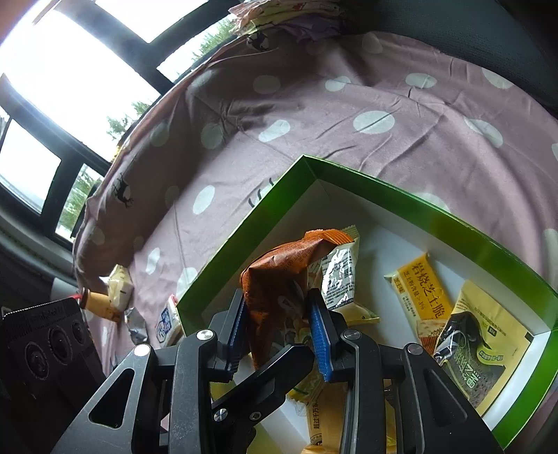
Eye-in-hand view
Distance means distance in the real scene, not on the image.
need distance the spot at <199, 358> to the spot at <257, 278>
About 47 millimeters

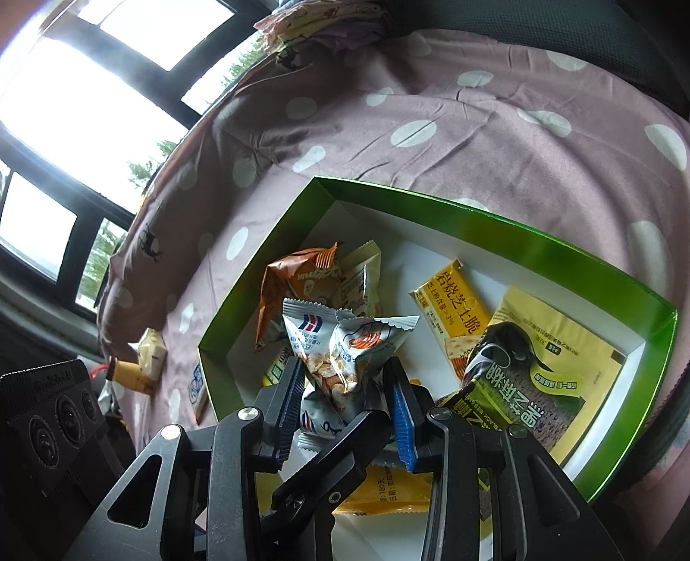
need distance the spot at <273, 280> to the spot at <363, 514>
About 180 millimeters

